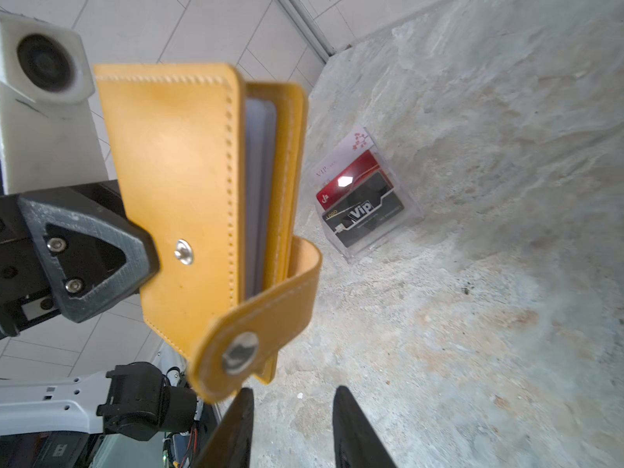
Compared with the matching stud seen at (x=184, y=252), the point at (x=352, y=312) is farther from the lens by 22.8 cm.
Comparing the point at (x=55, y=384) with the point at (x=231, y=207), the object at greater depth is the point at (x=55, y=384).
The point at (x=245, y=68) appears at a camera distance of 65.0 cm.
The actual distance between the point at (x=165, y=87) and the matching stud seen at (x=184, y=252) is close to 4.8 cm.
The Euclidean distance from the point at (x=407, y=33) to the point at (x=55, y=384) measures 74.1 cm.
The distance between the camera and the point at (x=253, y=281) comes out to 8.7 cm.
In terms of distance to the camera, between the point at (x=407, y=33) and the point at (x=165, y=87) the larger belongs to the point at (x=407, y=33).
